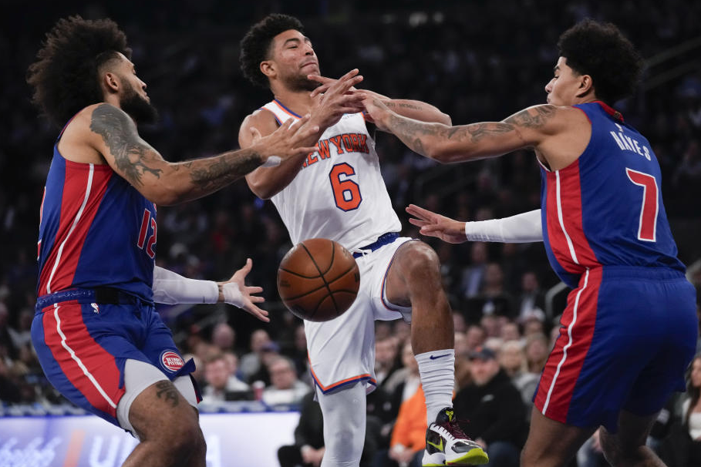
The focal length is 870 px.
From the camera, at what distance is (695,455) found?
7660mm

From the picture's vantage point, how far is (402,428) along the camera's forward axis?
28.9 ft

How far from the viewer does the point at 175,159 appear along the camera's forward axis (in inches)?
771

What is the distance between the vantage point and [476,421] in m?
8.52

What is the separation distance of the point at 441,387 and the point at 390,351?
5405 millimetres

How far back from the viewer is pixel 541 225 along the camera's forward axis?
4741 mm

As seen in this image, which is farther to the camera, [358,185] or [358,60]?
[358,60]

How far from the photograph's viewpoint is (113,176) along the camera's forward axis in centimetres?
426

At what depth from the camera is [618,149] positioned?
4284 millimetres

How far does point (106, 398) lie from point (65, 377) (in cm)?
27

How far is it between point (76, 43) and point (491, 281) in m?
8.56

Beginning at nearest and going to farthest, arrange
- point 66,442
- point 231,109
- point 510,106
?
point 66,442
point 510,106
point 231,109

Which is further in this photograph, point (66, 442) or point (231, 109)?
point (231, 109)

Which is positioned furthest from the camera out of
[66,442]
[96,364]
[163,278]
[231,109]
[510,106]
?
[231,109]

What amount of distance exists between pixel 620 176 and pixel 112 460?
6.31 metres

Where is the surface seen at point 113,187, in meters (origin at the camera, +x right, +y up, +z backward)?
(-1.16, 0.23, -4.26)

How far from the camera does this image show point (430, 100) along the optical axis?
17494mm

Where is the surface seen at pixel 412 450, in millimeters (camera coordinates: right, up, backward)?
(625, -2173, -8673)

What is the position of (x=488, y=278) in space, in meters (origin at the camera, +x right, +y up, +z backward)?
(1.96, -0.64, -12.26)

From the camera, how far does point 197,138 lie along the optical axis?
19.6 metres

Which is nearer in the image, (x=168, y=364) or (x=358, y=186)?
(x=168, y=364)

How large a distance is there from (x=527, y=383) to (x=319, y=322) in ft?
14.4

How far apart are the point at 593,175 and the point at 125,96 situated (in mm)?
2464
